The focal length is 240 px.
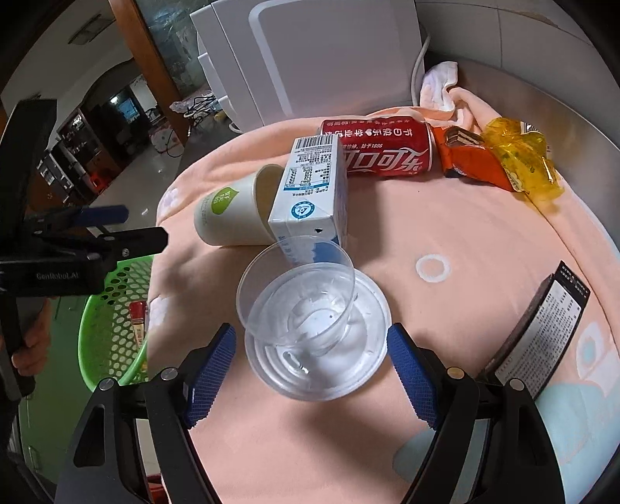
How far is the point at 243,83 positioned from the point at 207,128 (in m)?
0.418

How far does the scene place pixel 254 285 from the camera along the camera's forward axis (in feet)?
0.518

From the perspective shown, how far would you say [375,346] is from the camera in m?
0.139

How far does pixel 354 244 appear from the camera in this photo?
192 mm

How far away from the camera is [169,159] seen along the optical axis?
2.800 meters

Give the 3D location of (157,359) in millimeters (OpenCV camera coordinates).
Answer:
(-140, 89, 173)

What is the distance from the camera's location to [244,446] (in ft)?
0.392

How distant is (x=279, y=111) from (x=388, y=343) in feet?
0.937

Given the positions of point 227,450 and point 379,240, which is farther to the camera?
point 379,240

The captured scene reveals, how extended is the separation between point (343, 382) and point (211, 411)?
99 mm

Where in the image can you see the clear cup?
[297, 297]

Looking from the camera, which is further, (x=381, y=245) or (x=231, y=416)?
(x=381, y=245)

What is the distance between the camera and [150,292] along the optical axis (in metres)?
0.227

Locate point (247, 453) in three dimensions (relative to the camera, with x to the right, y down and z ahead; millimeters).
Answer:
(-42, 126, 116)

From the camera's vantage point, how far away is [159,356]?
0.575ft

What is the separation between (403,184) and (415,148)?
44 mm

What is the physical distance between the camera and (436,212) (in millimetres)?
191

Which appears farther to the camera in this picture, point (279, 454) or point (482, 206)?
point (482, 206)
